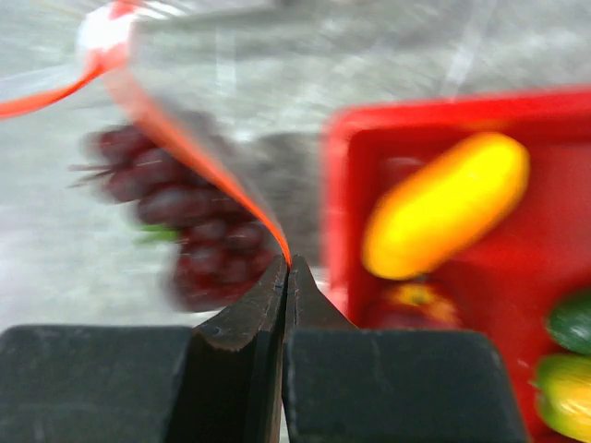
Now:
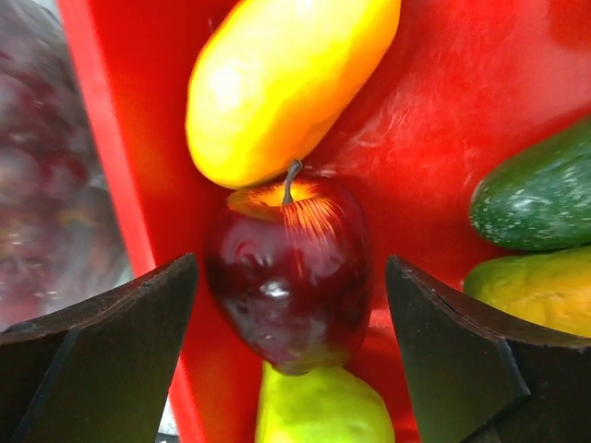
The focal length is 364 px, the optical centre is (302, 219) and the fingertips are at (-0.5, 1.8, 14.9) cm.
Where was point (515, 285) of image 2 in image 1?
[579, 374]
